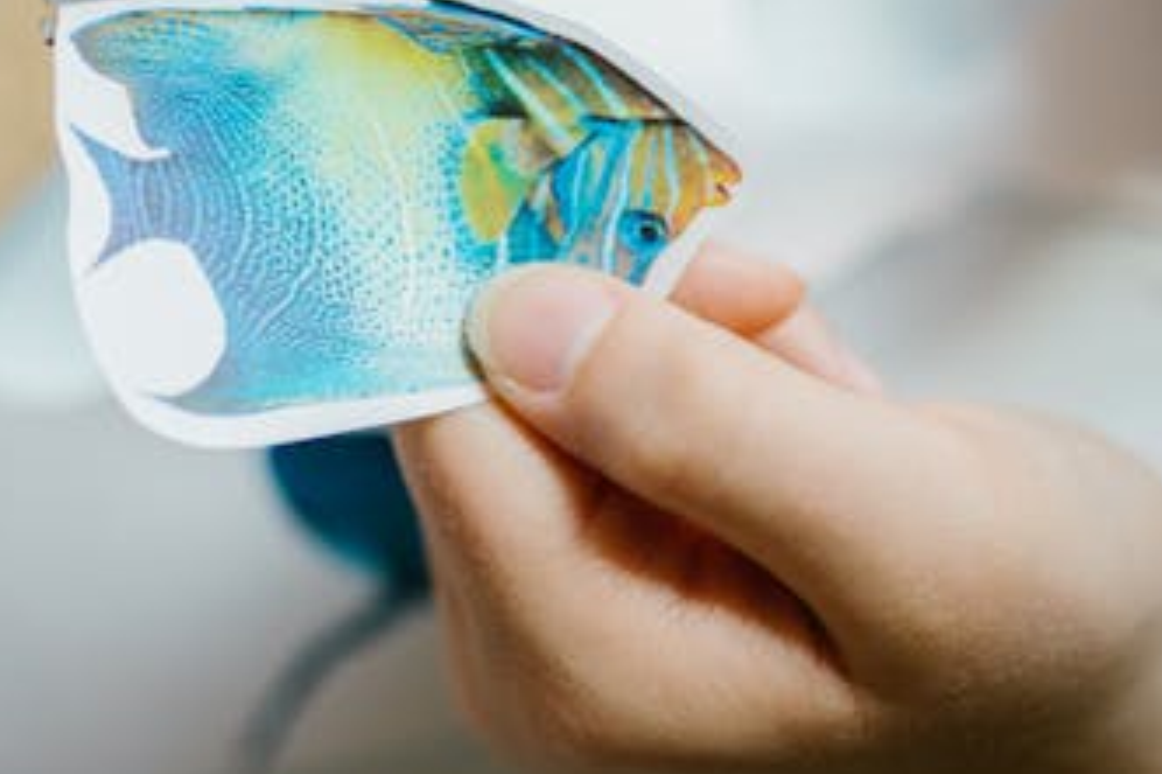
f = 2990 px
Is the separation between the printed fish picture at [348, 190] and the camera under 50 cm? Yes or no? yes
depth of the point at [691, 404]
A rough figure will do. Roughly 31 cm from the viewpoint.
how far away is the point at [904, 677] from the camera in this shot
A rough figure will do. I'd estimate 33 cm.
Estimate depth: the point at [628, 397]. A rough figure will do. Roughly 31 cm.
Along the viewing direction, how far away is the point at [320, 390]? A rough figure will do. Around 32 cm.
